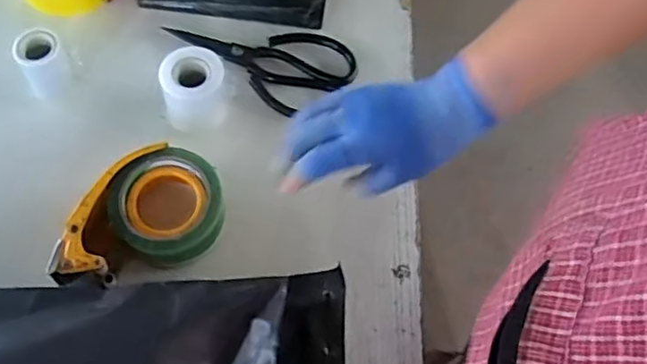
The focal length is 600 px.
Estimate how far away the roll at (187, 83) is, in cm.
61.4
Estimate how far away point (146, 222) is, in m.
0.527
